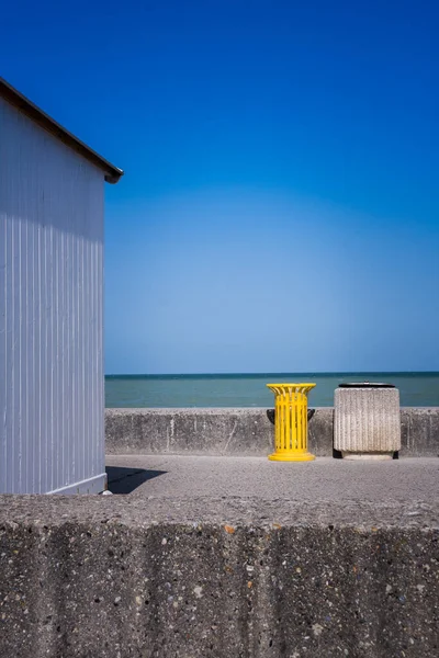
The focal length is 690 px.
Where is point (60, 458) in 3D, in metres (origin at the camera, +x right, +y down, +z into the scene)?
(-1.62, 1.33, 7.01)

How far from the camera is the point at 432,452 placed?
443 inches

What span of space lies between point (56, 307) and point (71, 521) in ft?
16.2

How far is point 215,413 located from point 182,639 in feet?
31.1

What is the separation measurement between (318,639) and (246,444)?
9640 millimetres

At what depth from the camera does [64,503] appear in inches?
100.0

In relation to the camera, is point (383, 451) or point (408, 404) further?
point (408, 404)

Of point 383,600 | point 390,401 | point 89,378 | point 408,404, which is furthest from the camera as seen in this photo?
point 408,404

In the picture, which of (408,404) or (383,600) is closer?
(383,600)

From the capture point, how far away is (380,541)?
6.98ft

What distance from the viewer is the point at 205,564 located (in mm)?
2193

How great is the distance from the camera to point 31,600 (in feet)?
7.35

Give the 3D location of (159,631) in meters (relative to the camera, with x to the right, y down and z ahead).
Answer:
(-0.19, 0.97, 2.20)

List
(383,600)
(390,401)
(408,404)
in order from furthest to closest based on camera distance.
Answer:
(408,404) > (390,401) > (383,600)

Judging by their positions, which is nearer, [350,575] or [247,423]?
[350,575]

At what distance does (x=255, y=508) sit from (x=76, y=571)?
2.07 feet

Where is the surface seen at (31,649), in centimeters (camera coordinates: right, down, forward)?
(-61, 104, 223)

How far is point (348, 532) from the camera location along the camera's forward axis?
214 centimetres

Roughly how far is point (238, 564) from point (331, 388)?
59608mm

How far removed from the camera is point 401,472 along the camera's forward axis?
954 cm

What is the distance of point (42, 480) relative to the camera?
6.60 metres

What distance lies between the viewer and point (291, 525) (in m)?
2.17

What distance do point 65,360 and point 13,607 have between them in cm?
507
